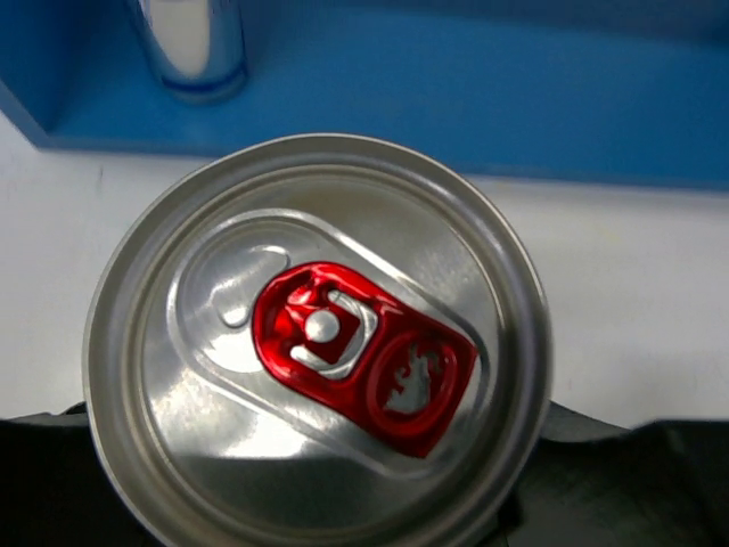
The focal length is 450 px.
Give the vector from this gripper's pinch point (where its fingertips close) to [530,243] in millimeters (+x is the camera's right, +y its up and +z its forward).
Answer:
(101, 36, 102)

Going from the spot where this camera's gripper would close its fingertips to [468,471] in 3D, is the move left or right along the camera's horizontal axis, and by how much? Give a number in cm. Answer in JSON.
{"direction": "right", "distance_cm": 2.2}

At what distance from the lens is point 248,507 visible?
63 mm

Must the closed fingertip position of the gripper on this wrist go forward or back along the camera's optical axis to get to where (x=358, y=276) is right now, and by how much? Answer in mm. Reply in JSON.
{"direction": "back", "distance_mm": 81}

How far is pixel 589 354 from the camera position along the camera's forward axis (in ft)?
0.77

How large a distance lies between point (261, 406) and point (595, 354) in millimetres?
220

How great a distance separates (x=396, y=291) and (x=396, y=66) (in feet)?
0.79

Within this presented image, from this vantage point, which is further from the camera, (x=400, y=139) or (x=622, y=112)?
(x=622, y=112)

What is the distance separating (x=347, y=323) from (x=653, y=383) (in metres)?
0.23

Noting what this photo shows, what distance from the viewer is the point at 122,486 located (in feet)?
0.20

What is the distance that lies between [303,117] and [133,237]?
0.20 meters

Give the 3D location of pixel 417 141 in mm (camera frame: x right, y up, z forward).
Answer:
(31, 77, 255)

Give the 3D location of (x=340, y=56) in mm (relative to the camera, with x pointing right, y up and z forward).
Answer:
(-14, 133, 268)

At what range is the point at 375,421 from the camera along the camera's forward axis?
0.06 metres

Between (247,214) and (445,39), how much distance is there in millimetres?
264

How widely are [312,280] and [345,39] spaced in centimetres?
25.3

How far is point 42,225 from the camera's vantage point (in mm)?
221

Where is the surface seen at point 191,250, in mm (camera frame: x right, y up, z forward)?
(-27, 4, 72)

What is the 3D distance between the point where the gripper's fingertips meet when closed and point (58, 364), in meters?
0.14

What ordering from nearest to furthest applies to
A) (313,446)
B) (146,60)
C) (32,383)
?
(313,446) → (32,383) → (146,60)

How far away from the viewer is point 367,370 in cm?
6.4

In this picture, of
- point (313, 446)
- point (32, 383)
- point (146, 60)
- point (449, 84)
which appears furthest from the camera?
point (449, 84)

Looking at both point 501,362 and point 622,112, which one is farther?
point 622,112

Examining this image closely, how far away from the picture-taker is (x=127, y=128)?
234 mm

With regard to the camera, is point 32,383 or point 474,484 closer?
point 474,484

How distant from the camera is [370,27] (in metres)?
0.28

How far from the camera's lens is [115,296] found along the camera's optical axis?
0.07 metres
